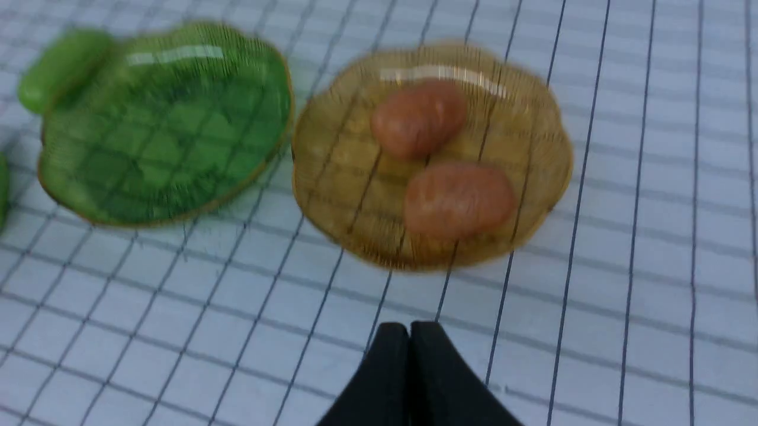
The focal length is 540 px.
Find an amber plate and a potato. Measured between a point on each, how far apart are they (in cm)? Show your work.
Amber plate: pixel (348, 179), depth ~ 52.3 cm
Potato: pixel (419, 117), depth ~ 48.2 cm
Offset in the image plane ~ 8.5 cm
Depth offset = 52.3 - 48.2 = 4.1 cm
Total distance = sqrt(offset in the image plane**2 + depth offset**2) = sqrt(8.5**2 + 4.1**2) = 9.4 cm
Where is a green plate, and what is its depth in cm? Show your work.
Location: (164, 105)
Edge pixels: (43, 132), (292, 116)
Span in pixels = sqrt((292 - 43)**2 + (132 - 116)**2) = 250 px
Physical span ~ 25.4 cm
Depth = focal length * physical span / span in pixels = 540 * 25.4 / 250 = 54.9 cm
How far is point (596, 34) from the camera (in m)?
0.60
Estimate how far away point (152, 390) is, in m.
0.43
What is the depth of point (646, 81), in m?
0.55
